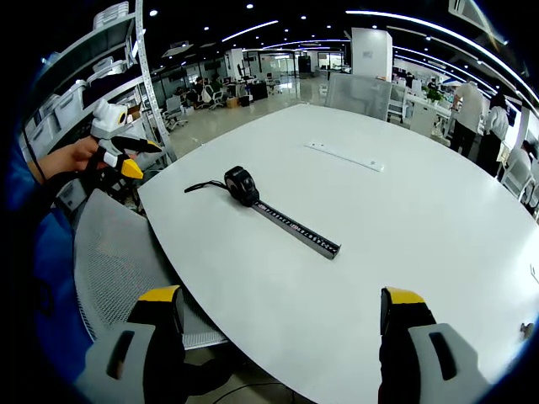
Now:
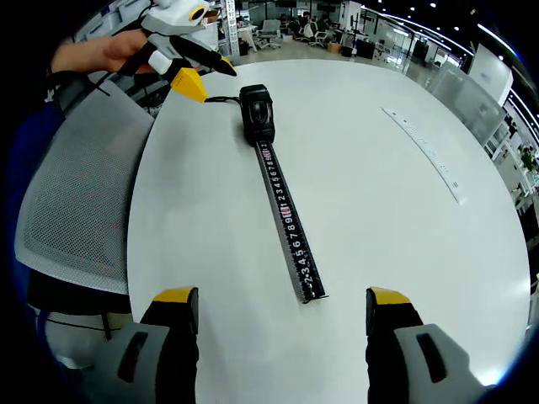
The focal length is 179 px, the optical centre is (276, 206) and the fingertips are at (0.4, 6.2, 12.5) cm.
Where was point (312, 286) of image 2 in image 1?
[331, 247]
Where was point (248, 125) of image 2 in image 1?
[240, 195]
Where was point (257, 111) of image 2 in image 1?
[248, 184]
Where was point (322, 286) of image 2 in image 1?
[335, 244]
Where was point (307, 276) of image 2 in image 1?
[325, 245]
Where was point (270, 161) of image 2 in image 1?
[267, 209]
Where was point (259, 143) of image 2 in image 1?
[253, 203]
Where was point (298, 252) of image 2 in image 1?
[314, 238]
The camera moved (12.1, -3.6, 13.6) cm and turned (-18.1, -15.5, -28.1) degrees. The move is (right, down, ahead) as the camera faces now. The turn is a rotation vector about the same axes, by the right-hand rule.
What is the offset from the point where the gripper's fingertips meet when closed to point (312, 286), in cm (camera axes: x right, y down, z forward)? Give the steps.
Same point in image 1: (331, 247)
Lens distortion: small
Without the rotation = (331, 247) rotated by (18.1, 15.5, 28.1) degrees = (369, 228)
Parallax in y = 228 - 286 = -58 px
Pixels from centre = 228 - 206 = 22 px
Depth = (focal length * move down - pixels from centre * move ahead) / parallax = (179 * (-3.6) - 22 * 13.6) / (-58) = (-644.4 - 299.2) / (-58) = -943.6 / (-58) = 16.3 cm
Right of the camera ~ 3.6 cm
Down from the camera ~ 8.0 cm
Offset = (right, down, depth) - fingertips = (3.6, 8.0, 16.3) - (0.4, 6.2, 12.5) = (3.2, 1.8, 3.8) cm
If I closed now, would that point be between the fingertips? no
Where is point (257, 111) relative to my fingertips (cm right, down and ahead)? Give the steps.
Same point in image 1: (248, 184)
Lens distortion: small
Without the rotation = (248, 184) rotated by (18.1, 15.5, 28.1) degrees = (325, 124)
Parallax in x = 325 - 257 = 68 px
Pixels from centre = 325 - 276 = 49 px
Depth = (focal length * move right - pixels from centre * move ahead) / parallax = (179 * 12.1 - 49 * 13.6) / 68 = (2165.9 - 666.4) / 68 = 1499.5 / 68 = 22.1 cm
Right of the camera ~ -2.6 cm
Down from the camera ~ -13.0 cm
Offset = (right, down, depth) - fingertips = (-2.6, -13.0, 22.1) - (0.4, 6.2, 12.5) = (-3.0, -19.2, 9.6) cm
If I closed now, would that point be between the fingertips? no
